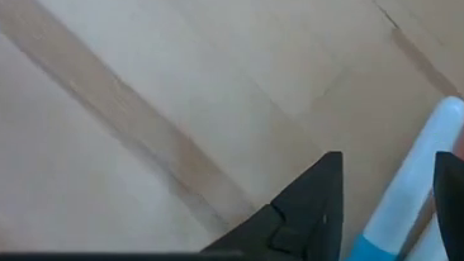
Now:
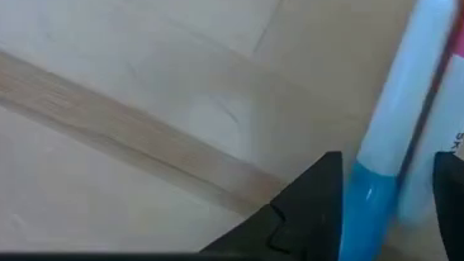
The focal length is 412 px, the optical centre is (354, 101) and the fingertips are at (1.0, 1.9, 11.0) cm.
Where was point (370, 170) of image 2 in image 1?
[372, 243]
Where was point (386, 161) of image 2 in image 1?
[386, 241]
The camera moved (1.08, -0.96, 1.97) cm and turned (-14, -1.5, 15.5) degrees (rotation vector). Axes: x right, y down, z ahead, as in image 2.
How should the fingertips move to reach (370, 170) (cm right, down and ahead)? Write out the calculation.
Match in image 1: (372, 243)
Lens distortion: small
Corrected for the turn = (372, 243) rotated by (14, 1.5, -15.5) degrees = (404, 128)
Shift in y = 128 - 170 = -42 px
Pixels from centre = 128 - 101 = 27 px
Depth = (focal length · move down - pixels from centre · move ahead) / shift = (412 · (-0.96) - 27 · 1.97) / (-42) = (-395.52 - 53.19) / (-42) = -448.71 / (-42) = 10.7 cm
Right of the camera = (x - centre x) · depth / focal length = (370 - 354) · 10.7 / 412 = 0.4 cm
Down from the camera = (y - centre y) · depth / focal length = (170 - 101) · 10.7 / 412 = 1.8 cm
From the fingertips = (right, down, depth) - fingertips = (0.4, 1.8, 10.7) - (1.0, 1.9, 11.0) = (-0.6, -0.1, -0.3) cm
If I closed now, would that point be between the fingertips? yes
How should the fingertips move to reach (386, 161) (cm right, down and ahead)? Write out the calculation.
Match in image 1: (386, 241)
Lens distortion: small
Corrected for the turn = (386, 241) rotated by (14, 1.5, -15.5) degrees = (417, 123)
Shift in y = 123 - 161 = -38 px
Pixels from centre = 123 - 101 = 22 px
Depth = (focal length · move down - pixels from centre · move ahead) / shift = (412 · (-0.96) - 22 · 1.97) / (-38) = (-395.52 - 43.34) / (-38) = -438.86 / (-38) = 11.5 cm
Right of the camera = (x - centre x) · depth / focal length = (386 - 354) · 11.5 / 412 = 0.9 cm
Down from the camera = (y - centre y) · depth / focal length = (161 - 101) · 11.5 / 412 = 1.7 cm
From the fingertips = (right, down, depth) - fingertips = (0.9, 1.7, 11.5) - (1.0, 1.9, 11.0) = (-0.1, -0.2, 0.5) cm
If I closed now, would that point be between the fingertips? maybe
